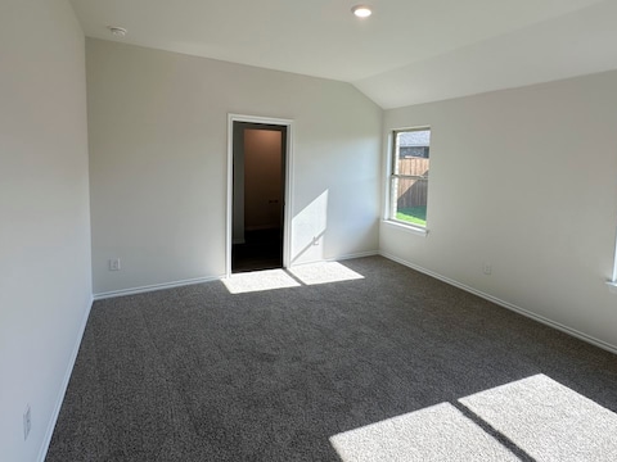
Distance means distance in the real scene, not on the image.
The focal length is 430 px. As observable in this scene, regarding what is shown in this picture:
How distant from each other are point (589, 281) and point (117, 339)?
3913mm

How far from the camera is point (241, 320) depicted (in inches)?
157

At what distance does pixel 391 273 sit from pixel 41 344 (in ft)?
13.1

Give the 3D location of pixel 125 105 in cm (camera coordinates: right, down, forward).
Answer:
(-180, -124, 444)

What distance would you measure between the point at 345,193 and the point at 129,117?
9.29 feet

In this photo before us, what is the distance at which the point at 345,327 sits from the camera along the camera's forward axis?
3796 mm

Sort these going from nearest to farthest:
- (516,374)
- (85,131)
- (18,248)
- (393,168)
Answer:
(18,248) → (516,374) → (85,131) → (393,168)

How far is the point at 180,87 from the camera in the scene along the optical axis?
4696 mm

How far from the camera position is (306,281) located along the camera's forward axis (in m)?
5.15

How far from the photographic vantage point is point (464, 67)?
13.7ft

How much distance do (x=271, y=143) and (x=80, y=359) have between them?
228 inches

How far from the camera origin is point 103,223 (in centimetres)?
450

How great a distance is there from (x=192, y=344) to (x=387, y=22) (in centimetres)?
297

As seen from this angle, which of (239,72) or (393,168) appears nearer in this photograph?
(239,72)

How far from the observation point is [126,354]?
3.32 metres

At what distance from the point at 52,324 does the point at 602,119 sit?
411 centimetres

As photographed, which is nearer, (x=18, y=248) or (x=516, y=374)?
(x=18, y=248)

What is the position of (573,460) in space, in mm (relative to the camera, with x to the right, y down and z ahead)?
(1356, 1172, 2104)

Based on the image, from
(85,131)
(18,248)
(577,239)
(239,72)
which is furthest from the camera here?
(239,72)

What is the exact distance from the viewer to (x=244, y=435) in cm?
236

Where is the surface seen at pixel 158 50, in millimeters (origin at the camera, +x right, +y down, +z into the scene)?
(-1512, -1841, 4541)

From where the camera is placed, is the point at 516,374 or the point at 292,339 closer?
the point at 516,374

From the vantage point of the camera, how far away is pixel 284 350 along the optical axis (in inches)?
132
